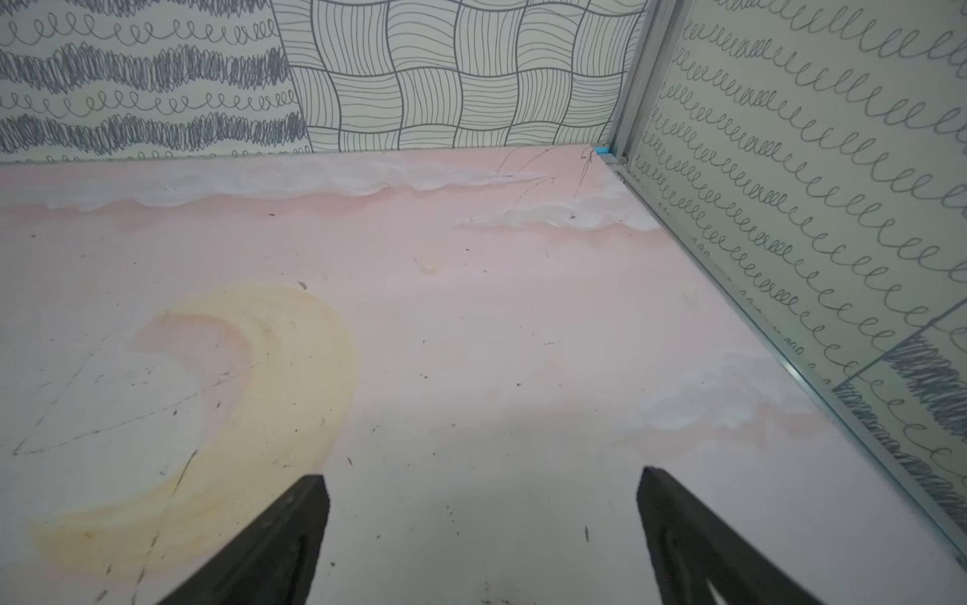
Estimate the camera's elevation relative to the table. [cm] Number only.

17.7

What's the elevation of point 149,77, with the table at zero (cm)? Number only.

5.9

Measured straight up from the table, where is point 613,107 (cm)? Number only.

2.9

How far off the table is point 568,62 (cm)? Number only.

7.6

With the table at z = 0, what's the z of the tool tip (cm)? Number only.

7.3

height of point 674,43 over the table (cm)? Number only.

10.2

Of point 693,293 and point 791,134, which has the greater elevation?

point 791,134

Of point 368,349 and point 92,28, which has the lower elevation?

point 368,349

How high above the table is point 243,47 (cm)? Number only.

8.3

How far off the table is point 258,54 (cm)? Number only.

7.8

